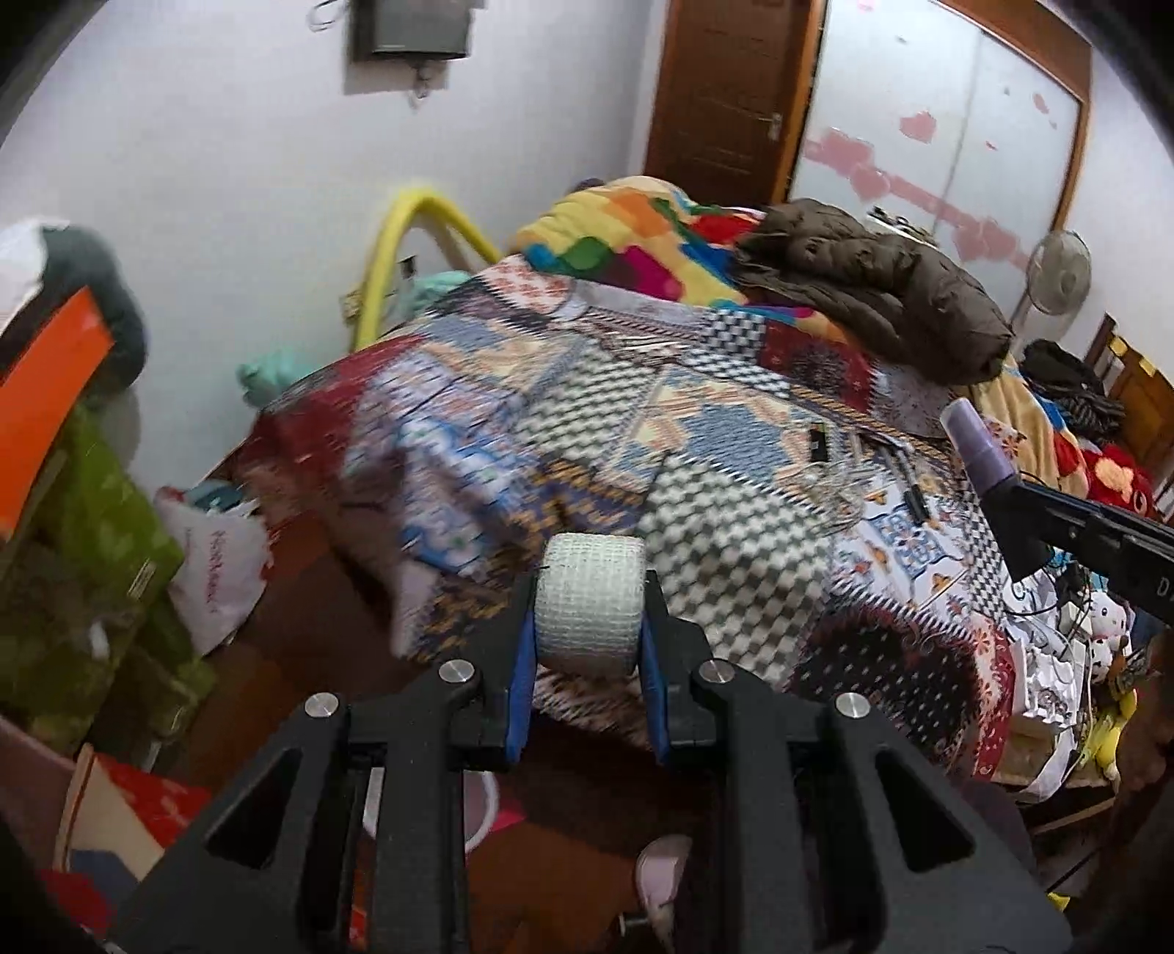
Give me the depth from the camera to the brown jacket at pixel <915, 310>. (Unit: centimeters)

Roughly 52.8 cm

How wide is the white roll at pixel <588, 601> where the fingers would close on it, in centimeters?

Roughly 2.6 cm

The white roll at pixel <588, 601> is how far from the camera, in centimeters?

Roughly 10.3 cm

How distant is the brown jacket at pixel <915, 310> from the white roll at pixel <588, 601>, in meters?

Roughly 0.720 m

